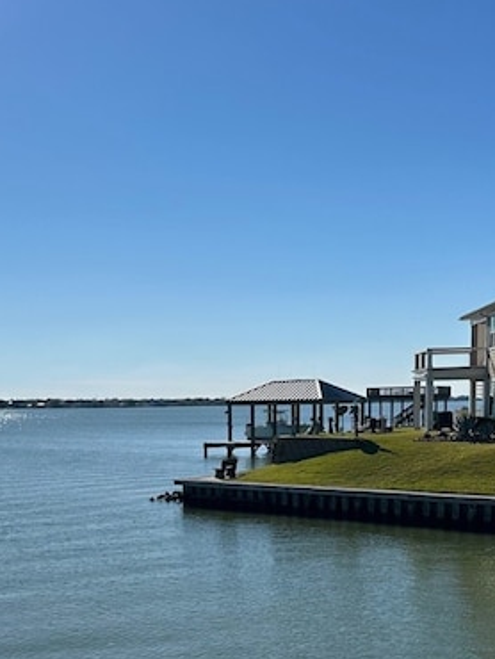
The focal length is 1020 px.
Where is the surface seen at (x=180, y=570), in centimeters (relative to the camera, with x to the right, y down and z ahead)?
(-184, 669, 2762)

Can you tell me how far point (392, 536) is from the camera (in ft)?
112

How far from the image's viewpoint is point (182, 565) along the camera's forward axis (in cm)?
2859

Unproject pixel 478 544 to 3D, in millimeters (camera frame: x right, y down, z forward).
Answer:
(7346, 6837, 32170)

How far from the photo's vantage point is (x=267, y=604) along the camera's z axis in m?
22.7

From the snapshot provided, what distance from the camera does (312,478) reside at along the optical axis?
42071mm

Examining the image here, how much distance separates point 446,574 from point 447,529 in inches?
338

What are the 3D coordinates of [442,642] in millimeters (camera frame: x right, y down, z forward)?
(3693, 5877, 18747)

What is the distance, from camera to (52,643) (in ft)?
59.6

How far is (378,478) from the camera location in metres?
40.5

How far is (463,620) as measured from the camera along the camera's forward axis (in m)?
20.9

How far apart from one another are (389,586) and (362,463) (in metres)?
17.6

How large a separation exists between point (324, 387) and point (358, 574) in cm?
2871

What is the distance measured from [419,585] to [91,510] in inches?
849

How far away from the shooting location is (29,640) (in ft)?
60.7

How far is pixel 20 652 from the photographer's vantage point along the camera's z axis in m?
17.5
